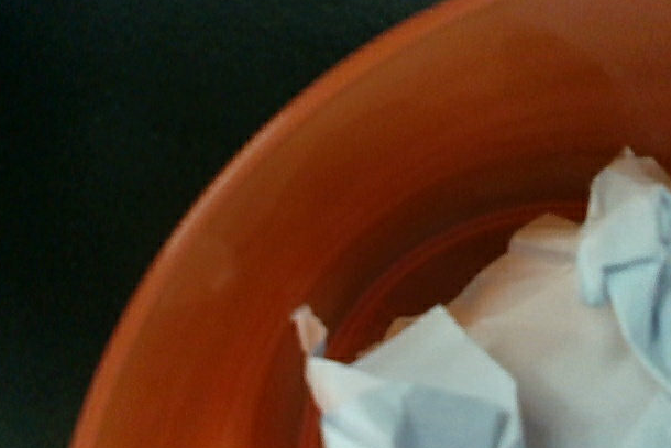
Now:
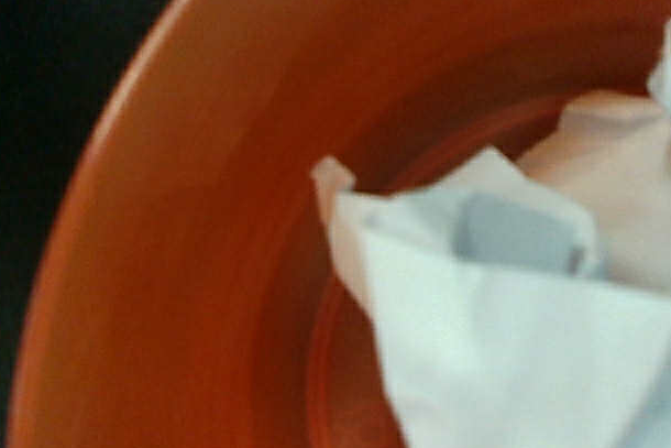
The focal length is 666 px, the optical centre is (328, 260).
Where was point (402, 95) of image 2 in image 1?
[371, 225]
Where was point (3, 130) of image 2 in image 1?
[20, 253]
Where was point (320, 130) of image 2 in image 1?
[299, 268]
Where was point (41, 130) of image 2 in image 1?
[53, 252]
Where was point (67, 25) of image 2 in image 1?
[74, 158]
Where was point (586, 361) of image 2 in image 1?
out of view
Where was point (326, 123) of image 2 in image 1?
[304, 262]
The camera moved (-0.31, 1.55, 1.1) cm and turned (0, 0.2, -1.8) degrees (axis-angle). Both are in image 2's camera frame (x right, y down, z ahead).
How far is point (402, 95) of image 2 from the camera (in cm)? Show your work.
Match in image 1: (371, 225)
Lens distortion: small
Without the rotation = (371, 225) rotated by (0, -0.2, 1.8) degrees = (370, 226)
Parallax in y = 226 - 95 = 131 px
Pixels from centre = 226 - 260 = -34 px
Depth = (focal length · move down - pixels from centre · move ahead) / parallax = (666 · 1.55 - (-34) · 1.1) / 131 = (1032.3 - (-37.4)) / 131 = 1069.7 / 131 = 8.2 cm
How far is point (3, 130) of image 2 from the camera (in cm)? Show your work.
Match in image 1: (20, 253)
Lens distortion: small
Without the rotation = (20, 253) rotated by (0, -0.2, 1.8) degrees = (18, 243)
Parallax in y = 243 - 130 = 113 px
Pixels from centre = 243 - 260 = -17 px
Depth = (focal length · move down - pixels from centre · move ahead) / parallax = (666 · 1.55 - (-17) · 1.1) / 113 = (1032.3 - (-18.7)) / 113 = 1051 / 113 = 9.3 cm
